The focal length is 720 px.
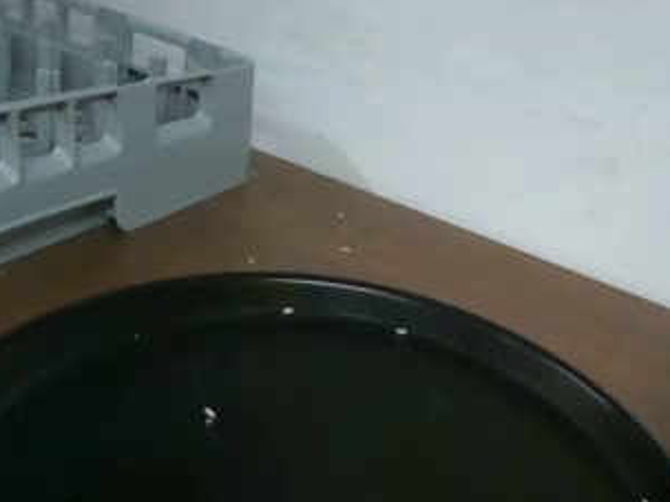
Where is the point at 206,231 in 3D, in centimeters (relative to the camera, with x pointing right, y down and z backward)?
(-9.2, -1.4, -55.1)

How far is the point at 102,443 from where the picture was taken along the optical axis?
1.113ft

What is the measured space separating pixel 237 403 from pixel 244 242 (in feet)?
0.62

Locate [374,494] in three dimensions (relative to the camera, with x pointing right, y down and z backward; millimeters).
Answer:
(19, 115, -334)

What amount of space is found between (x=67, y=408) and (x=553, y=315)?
34.2cm

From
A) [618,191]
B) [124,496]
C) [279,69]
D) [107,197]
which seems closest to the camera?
[124,496]

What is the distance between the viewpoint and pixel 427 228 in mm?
631

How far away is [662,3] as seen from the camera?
1.702ft

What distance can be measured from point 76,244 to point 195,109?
0.14 metres

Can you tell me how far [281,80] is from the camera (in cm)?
69.3

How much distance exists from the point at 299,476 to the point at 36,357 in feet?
0.47

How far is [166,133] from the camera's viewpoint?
21.18 inches

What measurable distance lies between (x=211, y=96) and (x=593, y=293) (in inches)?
13.50

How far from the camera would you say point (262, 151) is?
2.361 feet

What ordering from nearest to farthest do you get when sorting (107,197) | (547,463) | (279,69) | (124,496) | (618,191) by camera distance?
(124,496), (547,463), (107,197), (618,191), (279,69)

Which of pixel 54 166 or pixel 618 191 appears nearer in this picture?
pixel 54 166

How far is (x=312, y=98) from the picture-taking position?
68.4 cm

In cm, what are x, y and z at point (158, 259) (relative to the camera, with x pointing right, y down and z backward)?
(-11.5, 0.7, -50.2)

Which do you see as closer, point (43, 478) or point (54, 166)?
point (43, 478)

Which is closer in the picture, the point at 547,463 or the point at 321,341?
the point at 547,463

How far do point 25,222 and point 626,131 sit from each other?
435 mm

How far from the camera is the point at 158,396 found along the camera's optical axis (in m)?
0.38

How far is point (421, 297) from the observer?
18.66 inches
